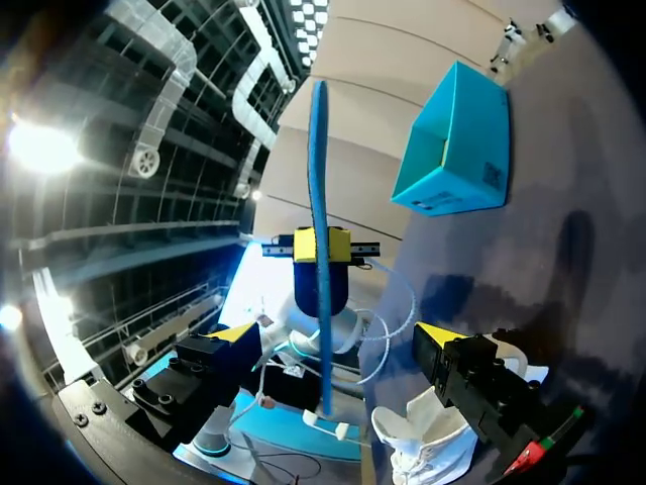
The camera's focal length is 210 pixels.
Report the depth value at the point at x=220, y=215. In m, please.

5.44m

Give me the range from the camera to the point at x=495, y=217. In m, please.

0.31m

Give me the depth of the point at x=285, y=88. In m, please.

4.65m

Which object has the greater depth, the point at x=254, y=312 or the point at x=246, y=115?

the point at x=246, y=115

